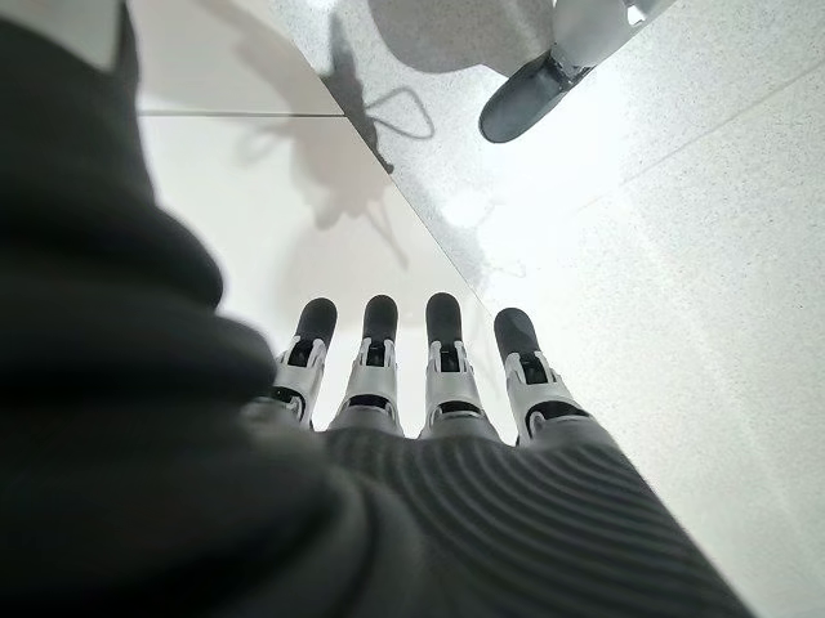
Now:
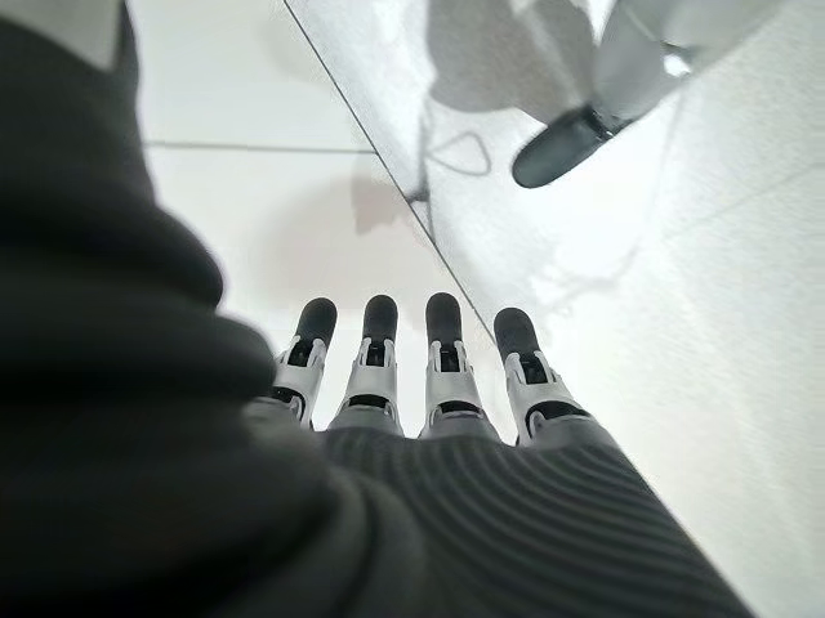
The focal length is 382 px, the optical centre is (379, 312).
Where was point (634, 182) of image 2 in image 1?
[595, 129]
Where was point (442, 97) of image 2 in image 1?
[405, 54]
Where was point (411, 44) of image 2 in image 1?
out of view
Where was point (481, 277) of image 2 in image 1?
[457, 234]
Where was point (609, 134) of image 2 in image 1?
[570, 83]
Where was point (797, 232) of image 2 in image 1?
[742, 166]
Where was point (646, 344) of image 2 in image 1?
[611, 283]
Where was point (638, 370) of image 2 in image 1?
[605, 308]
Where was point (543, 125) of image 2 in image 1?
[505, 78]
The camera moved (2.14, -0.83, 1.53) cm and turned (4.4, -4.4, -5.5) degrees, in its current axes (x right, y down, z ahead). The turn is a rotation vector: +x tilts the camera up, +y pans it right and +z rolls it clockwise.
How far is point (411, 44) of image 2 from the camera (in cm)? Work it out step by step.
In image 1: out of view, so can't triangulate
Depth by eye ~ 49.4 cm
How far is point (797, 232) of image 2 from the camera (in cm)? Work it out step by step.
In image 1: (742, 166)
Lens distortion: too large to triangulate
Depth by eye ~ 44.0 cm
